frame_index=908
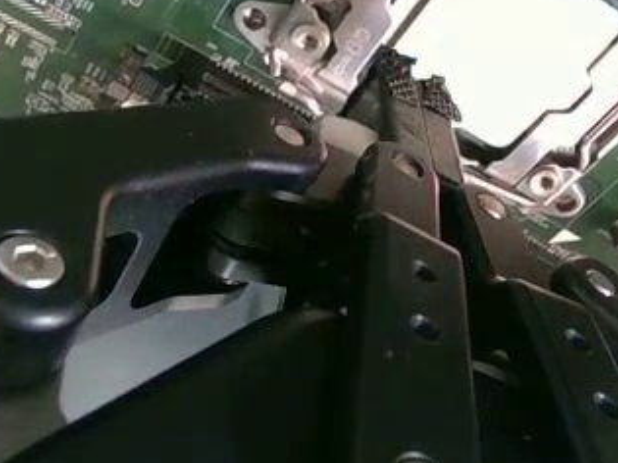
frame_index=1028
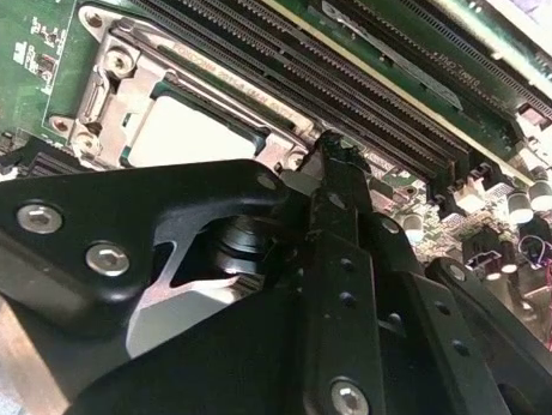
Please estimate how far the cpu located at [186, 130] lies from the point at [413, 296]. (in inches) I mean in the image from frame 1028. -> 4.2 inches.
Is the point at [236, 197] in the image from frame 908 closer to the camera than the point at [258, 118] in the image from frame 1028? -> Yes.
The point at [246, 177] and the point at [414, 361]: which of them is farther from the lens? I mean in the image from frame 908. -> The point at [246, 177].
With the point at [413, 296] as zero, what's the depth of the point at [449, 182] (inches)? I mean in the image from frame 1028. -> 2.7 inches.
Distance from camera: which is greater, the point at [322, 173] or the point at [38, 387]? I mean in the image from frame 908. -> The point at [322, 173].
